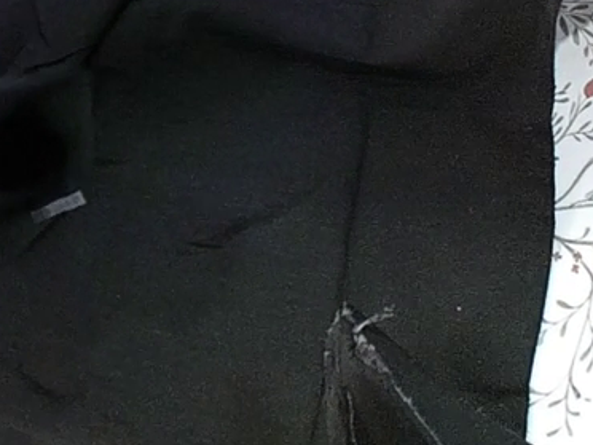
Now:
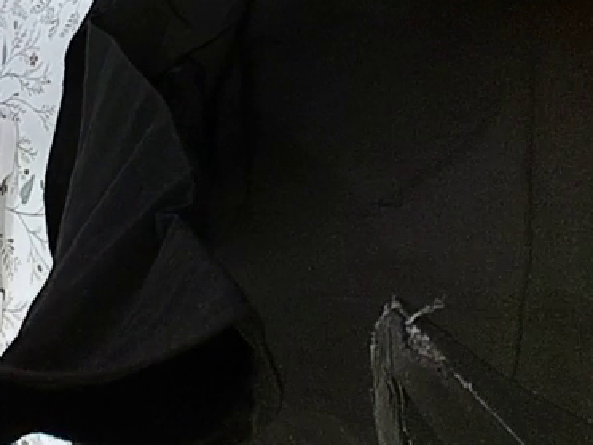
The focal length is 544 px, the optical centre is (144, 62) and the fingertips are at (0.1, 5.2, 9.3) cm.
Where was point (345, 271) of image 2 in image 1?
[154, 304]
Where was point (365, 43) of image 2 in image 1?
[211, 93]
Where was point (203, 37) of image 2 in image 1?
[53, 54]
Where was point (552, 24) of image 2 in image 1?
[389, 112]
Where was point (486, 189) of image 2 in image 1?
[305, 246]
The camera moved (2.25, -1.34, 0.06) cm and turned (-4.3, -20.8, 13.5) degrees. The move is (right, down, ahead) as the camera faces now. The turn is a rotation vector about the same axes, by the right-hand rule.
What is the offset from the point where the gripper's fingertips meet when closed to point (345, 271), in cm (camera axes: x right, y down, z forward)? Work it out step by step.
In image 1: (154, 304)
Lens distortion: too large to triangulate
Estimated depth ≈ 22.3 cm
Right of the camera ≈ 9.1 cm
Down from the camera ≈ 9.5 cm
From the fingertips = (right, down, depth) - fingertips = (9.1, 9.5, 22.3) - (0.1, 5.2, 9.3) = (9.0, 4.3, 13.0) cm
Between the fingers? no
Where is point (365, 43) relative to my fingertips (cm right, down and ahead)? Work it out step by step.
In image 1: (211, 93)
Lens distortion: too large to triangulate
Estimated depth ≈ 23.5 cm
Right of the camera ≈ 10.1 cm
Down from the camera ≈ -0.9 cm
From the fingertips = (right, down, depth) - fingertips = (10.1, -0.9, 23.5) - (0.1, 5.2, 9.3) = (10.0, -6.1, 14.2) cm
Between the fingers? no
